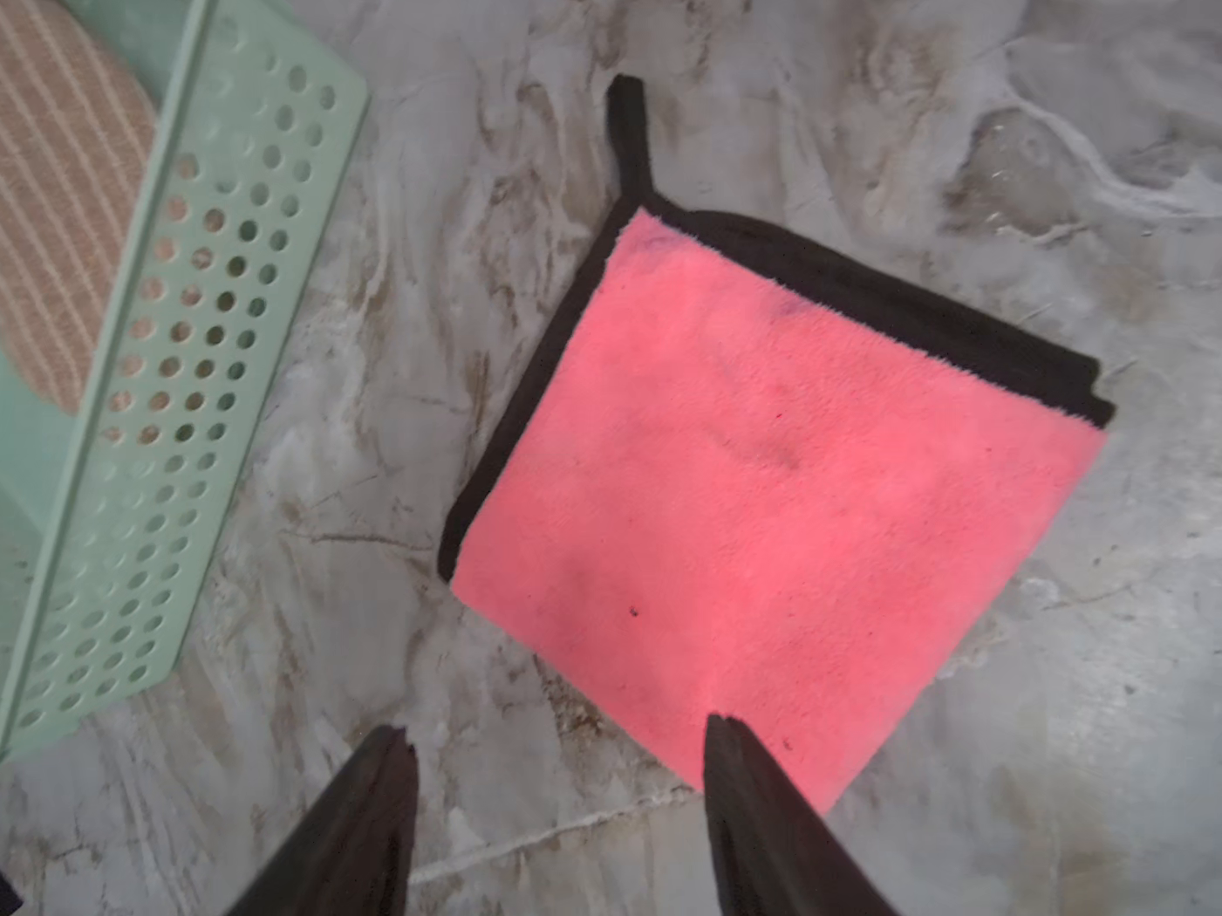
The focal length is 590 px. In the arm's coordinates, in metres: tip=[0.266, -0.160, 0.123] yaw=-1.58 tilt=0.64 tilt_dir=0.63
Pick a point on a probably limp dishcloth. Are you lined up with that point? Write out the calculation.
Probably limp dishcloth: at (784, 461)
Where the gripper would land, going straight down: (694, 583)
Offset right in the image ≈ 0.028 m
Offset up in the image ≈ 0.037 m
Image right, in the arm's axes = (cos(yaw), sin(yaw)) = (cos(-1.58), sin(-1.58)) = (-0.009, -1.000)
Image up, in the arm's axes = (-sin(yaw), cos(yaw)) = (1.000, -0.009)
Move = offset right × image right + offset up × image up = 0.028 × (-0.009, -1.000) + 0.037 × (1.000, -0.009) = (0.037, -0.028) m
New position = tip + move = (0.266, -0.160) + (0.037, -0.028) = (0.303, -0.188) m
Distance to move = √(0.037² + (-0.028)²) = 0.046 m
Lined up (within 0.02 m)? 0.046 ≥ 0.02, so no
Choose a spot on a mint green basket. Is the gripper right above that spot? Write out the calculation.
Mint green basket: at (69, 512)
Where the gripper would land, going straight down: (694, 583)
Offset right in the image ≈ -0.221 m
Offset up in the image ≈ 0.019 m
Image right, in the arm's axes = (cos(yaw), sin(yaw)) = (cos(-1.58), sin(-1.58)) = (-0.009, -1.000)
Image up, in the arm's axes = (-sin(yaw), cos(yaw)) = (1.000, -0.009)
Move = offset right × image right + offset up × image up = -0.221 × (-0.009, -1.000) + 0.019 × (1.000, -0.009) = (0.021, 0.221) m
New position = tip + move = (0.266, -0.160) + (0.021, 0.221) = (0.287, 0.061) m
Distance to move = √(0.021² + 0.221²) = 0.222 m
Lined up (within 0.02 m)? 0.222 ≥ 0.02, so no
